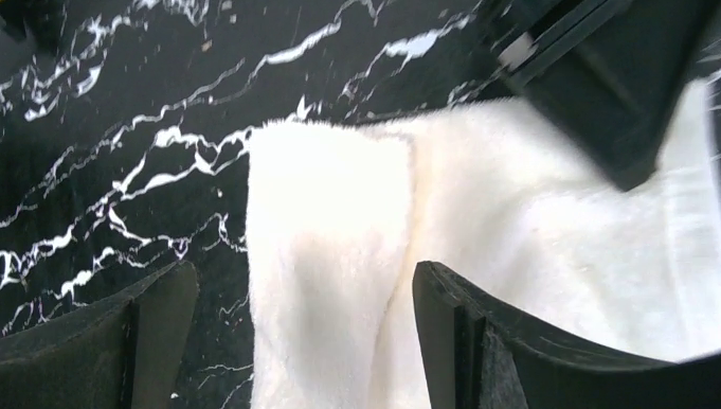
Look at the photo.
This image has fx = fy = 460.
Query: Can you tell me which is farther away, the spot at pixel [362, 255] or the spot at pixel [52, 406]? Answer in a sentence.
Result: The spot at pixel [362, 255] is farther.
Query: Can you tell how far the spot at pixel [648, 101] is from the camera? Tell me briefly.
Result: 17.5 cm from the camera.
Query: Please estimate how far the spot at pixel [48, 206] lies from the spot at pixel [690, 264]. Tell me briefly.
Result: Best guess: 37.9 cm.
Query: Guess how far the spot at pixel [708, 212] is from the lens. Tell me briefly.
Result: 19.9 cm or so.
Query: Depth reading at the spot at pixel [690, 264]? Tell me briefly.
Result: Roughly 19.8 cm.
